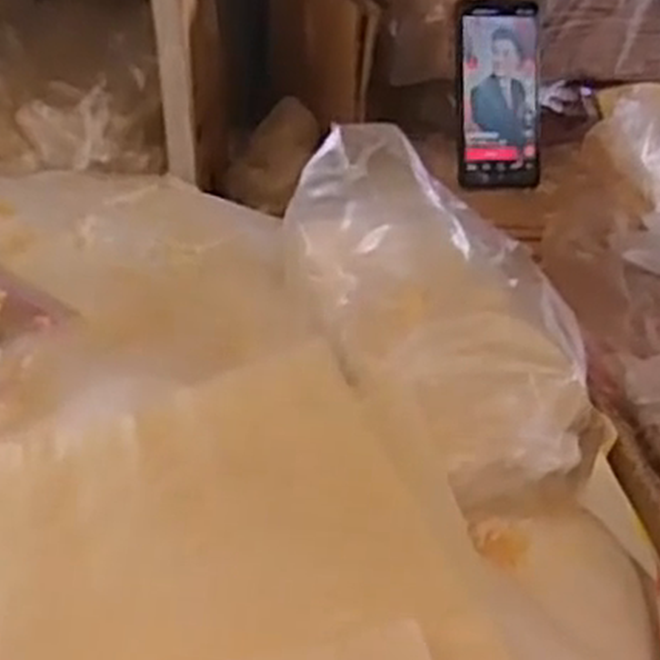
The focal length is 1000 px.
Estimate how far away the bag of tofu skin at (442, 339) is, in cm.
70.7
